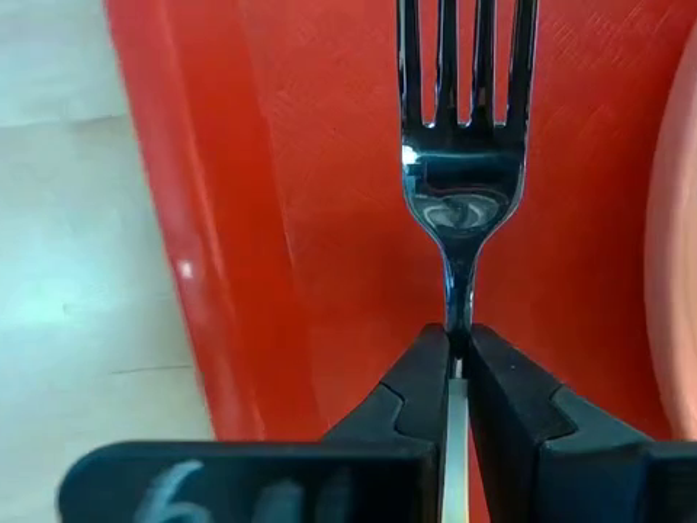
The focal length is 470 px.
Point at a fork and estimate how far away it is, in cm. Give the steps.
Pixel: (463, 159)
Endpoints: (402, 178), (523, 178)
Apparent span = 523 − 402 = 121 px
True span ≈ 2.5 cm
Depth = focal length × true span ÷ apparent span = 470 × 2.5 ÷ 121 = 9.7 cm
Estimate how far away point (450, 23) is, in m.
0.09
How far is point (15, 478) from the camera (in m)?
0.11
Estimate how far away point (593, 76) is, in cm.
12.3
